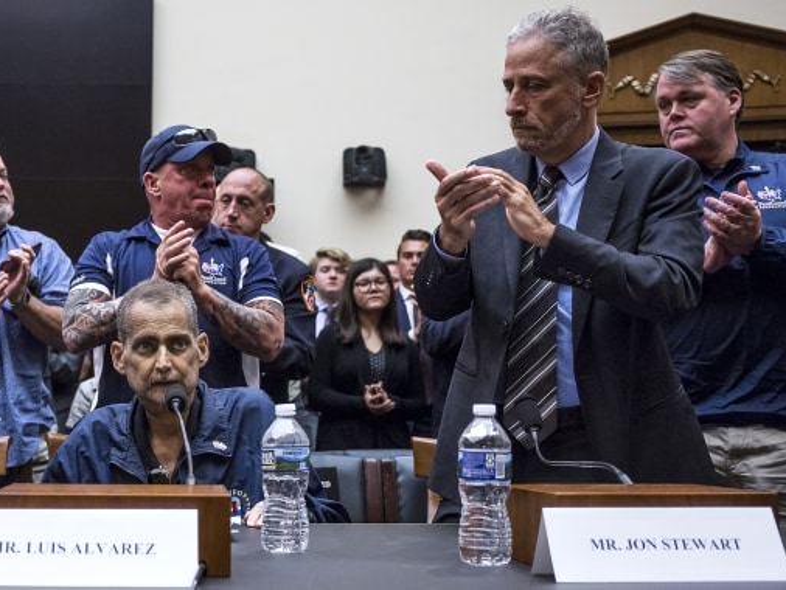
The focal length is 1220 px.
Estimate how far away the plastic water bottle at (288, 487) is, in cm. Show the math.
Edge pixels: (286, 403), (285, 553)
Actual size across the line of sight ≈ 25.9 cm
Apparent size = √((286 − 285)² + (553 − 403)²) = 150 px
Distance = focal length × actual size ÷ apparent size = 1220 × 25.9 ÷ 150 = 210.7 cm
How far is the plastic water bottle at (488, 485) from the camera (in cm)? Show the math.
Edge pixels: (485, 404), (484, 567)
Actual size across the line of sight ≈ 25.6 cm
Apparent size = √((485 − 484)² + (567 − 404)²) = 163 px
Distance = focal length × actual size ÷ apparent size = 1220 × 25.6 ÷ 163 = 191.6 cm
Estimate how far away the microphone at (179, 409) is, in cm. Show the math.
Edge pixels: (171, 386), (195, 483)
Actual size across the line of sight ≈ 18.7 cm
Apparent size = √((195 − 171)² + (483 − 386)²) = 100 px
Distance = focal length × actual size ÷ apparent size = 1220 × 18.7 ÷ 100 = 228.1 cm
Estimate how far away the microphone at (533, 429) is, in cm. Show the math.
Edge pixels: (521, 398), (629, 485)
Actual size across the line of sight ≈ 25.0 cm
Apparent size = √((629 − 521)² + (485 − 398)²) = 139 px
Distance = focal length × actual size ÷ apparent size = 1220 × 25.0 ÷ 139 = 219.4 cm
